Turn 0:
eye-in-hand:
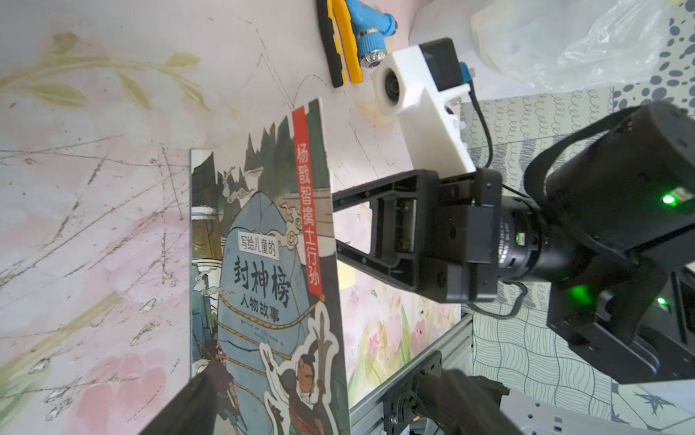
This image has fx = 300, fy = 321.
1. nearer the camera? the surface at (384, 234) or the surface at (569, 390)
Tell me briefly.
The nearer one is the surface at (384, 234).
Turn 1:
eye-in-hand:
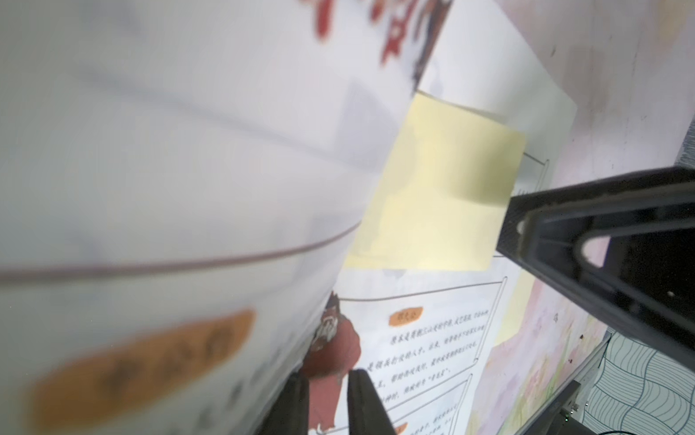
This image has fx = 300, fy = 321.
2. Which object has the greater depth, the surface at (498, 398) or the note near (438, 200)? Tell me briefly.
It would be the surface at (498, 398).
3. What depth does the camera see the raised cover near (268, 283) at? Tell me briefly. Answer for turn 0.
I'd estimate 0.169 m.
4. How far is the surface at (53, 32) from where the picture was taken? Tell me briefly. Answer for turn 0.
Estimated at 0.175 m.
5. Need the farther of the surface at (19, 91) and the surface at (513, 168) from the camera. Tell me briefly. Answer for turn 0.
It's the surface at (513, 168).
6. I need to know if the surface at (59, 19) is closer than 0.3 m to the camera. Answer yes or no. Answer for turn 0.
yes
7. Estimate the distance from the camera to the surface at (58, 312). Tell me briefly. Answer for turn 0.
Estimated at 0.175 m.
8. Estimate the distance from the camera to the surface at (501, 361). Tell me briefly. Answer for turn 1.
0.214 m from the camera.
